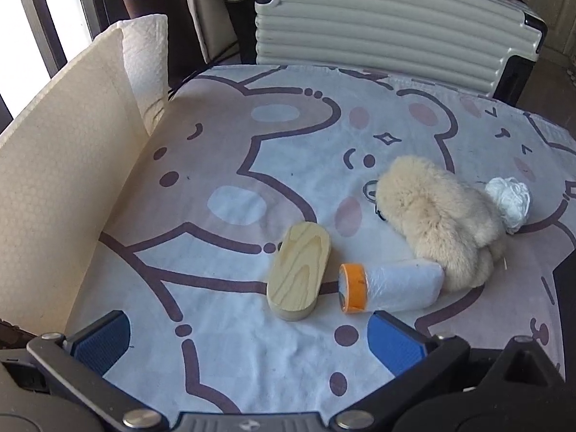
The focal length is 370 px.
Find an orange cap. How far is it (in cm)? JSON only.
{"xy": [352, 282], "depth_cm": 27.7}
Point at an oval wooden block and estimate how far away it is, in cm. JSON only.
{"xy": [296, 273], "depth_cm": 30.7}
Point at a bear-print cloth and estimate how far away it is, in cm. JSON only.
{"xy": [253, 151], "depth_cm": 41.3}
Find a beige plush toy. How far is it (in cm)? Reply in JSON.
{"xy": [451, 225], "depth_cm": 27.5}
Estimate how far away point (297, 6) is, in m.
0.432
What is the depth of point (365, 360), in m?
0.281
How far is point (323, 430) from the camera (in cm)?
6.1
